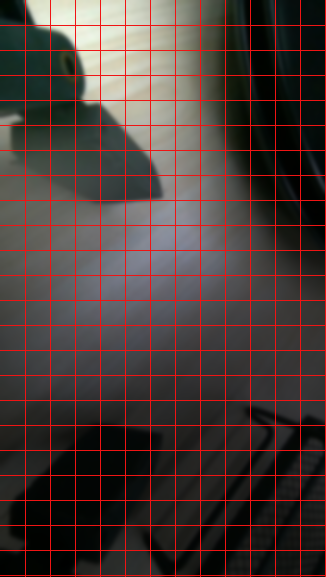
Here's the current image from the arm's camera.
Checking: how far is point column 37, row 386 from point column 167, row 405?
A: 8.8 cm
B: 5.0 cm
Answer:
B
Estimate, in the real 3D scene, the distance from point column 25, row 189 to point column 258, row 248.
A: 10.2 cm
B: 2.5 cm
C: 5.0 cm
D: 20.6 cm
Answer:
A
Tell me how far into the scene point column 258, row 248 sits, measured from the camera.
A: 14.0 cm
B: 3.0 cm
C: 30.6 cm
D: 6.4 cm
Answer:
A
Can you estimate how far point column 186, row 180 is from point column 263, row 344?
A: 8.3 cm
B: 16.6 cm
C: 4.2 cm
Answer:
A
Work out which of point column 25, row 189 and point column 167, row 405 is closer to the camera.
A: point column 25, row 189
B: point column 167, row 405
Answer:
A
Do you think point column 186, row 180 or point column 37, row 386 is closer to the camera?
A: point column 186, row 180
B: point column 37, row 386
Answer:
B
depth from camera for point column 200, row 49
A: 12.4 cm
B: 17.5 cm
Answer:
A
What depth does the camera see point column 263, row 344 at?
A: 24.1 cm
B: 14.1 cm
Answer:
B
